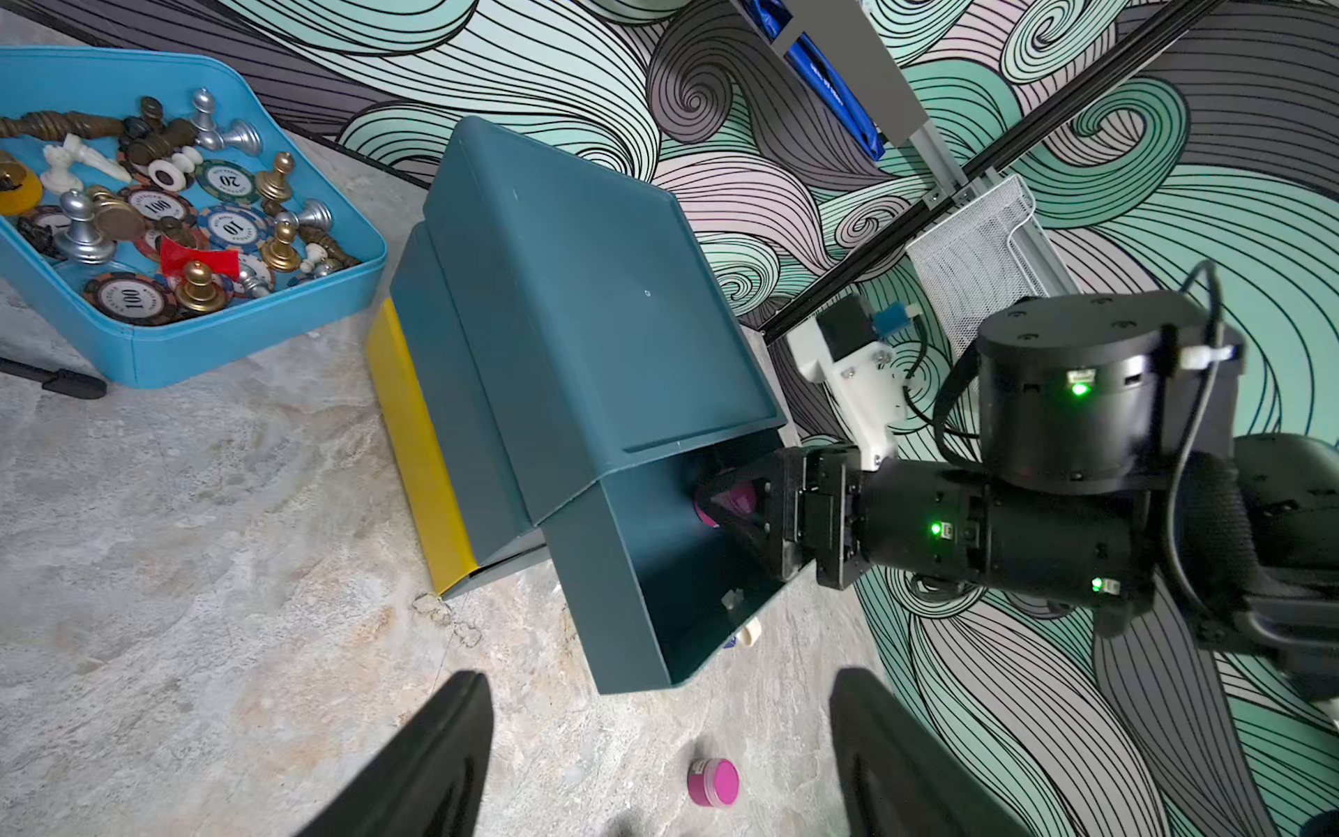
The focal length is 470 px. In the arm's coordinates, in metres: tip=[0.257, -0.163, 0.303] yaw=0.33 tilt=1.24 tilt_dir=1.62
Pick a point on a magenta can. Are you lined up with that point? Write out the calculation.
Magenta can: pixel (713, 782)
Going straight down, the gripper lands at: (348, 773)
Offset right in the picture ~ 0.275 m
Offset up in the picture ~ 0.003 m
Picture right, in the arm's axes = (cos(yaw), sin(yaw)) = (cos(0.33), sin(0.33)) = (0.946, 0.324)
Picture up, in the arm's axes = (-sin(yaw), cos(yaw)) = (-0.324, 0.946)
Move = offset right * picture right + offset up * picture up = 0.275 * (0.946, 0.324) + 0.003 * (-0.324, 0.946) = (0.259, 0.092) m
New position = tip + move = (0.257, -0.163) + (0.259, 0.092) = (0.516, -0.071) m
Length of the move = sqrt(0.259**2 + 0.092**2) = 0.275 m
Lined up (within 0.02 m)? 0.275 >= 0.02, so no
